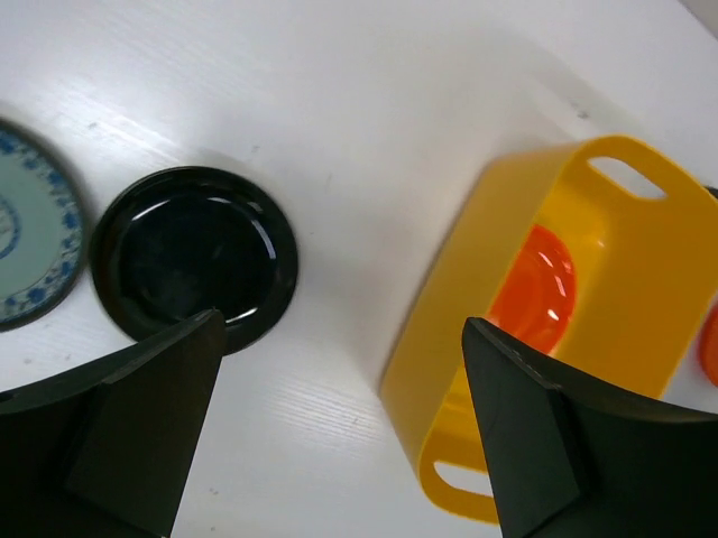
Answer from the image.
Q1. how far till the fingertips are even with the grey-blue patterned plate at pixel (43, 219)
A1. approximately 5.5 in

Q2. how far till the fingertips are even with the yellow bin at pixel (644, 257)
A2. approximately 8.0 in

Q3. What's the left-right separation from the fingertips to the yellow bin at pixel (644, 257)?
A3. right: 11.1 in

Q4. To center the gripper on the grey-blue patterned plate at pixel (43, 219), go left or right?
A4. left

